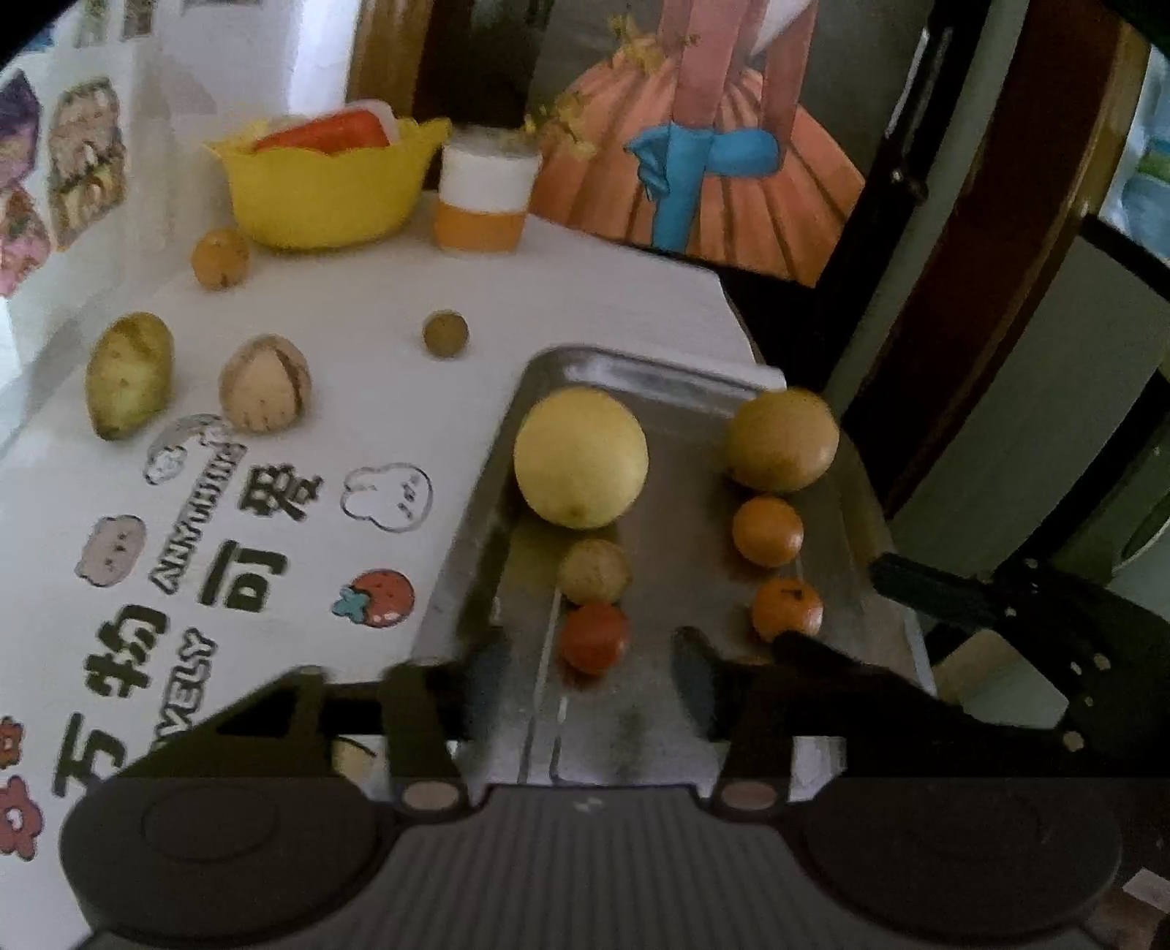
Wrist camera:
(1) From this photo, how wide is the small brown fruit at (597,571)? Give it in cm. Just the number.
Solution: 2.7
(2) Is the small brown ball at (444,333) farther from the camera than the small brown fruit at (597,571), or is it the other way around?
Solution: small brown ball
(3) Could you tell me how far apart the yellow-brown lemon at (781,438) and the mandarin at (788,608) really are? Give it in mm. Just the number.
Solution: 89
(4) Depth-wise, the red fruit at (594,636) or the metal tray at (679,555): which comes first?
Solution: red fruit
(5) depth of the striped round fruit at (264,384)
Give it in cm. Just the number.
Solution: 20.9
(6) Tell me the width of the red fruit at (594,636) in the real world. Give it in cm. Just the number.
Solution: 2.2
